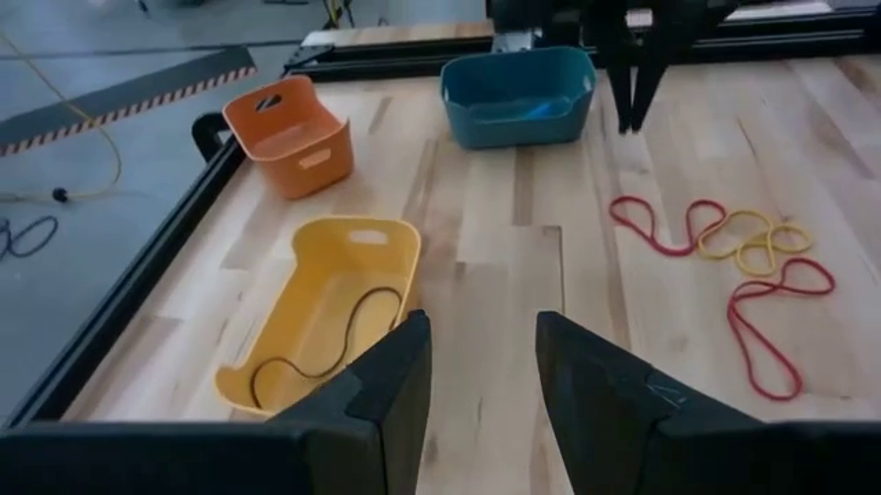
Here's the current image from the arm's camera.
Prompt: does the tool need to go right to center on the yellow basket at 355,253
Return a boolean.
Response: False

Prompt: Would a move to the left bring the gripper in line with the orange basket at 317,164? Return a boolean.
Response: True

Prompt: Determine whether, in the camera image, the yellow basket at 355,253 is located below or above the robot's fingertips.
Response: Above

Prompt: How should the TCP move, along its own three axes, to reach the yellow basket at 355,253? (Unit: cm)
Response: left: 8.3 / down: 6.9 / forward: 24.2

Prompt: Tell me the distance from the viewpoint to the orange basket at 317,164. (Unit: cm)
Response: 43.5

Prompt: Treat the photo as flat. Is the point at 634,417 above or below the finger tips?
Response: Below

